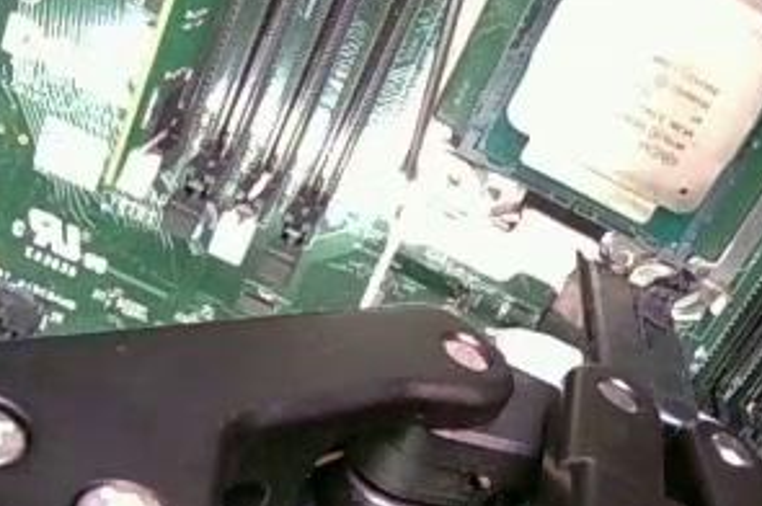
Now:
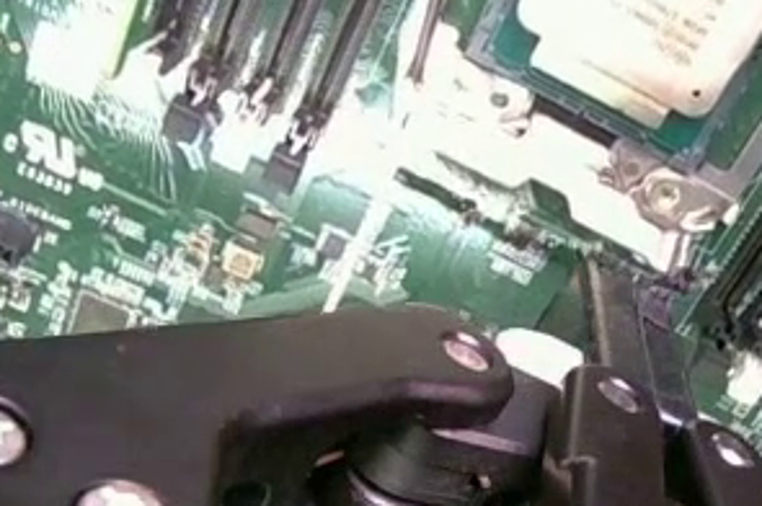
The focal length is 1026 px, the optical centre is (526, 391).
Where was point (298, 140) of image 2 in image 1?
[293, 234]
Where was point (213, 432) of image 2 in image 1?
on the gripper
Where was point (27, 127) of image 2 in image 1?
[34, 214]
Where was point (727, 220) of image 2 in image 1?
[714, 310]
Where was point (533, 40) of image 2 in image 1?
[522, 139]
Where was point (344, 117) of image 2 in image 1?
[339, 210]
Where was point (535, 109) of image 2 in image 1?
[526, 203]
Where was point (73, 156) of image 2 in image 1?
[79, 241]
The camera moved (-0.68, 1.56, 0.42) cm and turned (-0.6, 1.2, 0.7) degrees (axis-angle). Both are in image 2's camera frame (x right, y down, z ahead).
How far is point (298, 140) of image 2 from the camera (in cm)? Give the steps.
Same point in image 1: (293, 234)
Lens distortion: small
Corrected for the turn = (293, 234) rotated by (0.6, -1.2, -0.7) degrees = (268, 225)
Parallax in y = 225 - 140 = 85 px
Pixels from centre = 225 - 391 = -166 px
Depth = (focal length * move down - pixels from centre * move ahead) / parallax = (1026 * 1.56 - (-166) * 0.42) / 85 = (1600.56 - (-69.72)) / 85 = 1670.28 / 85 = 19.7 cm
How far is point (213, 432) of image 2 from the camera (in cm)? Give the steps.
Same point in image 1: it moves with the camera, so can't triangulate
Estimated depth ≈ 8.3 cm
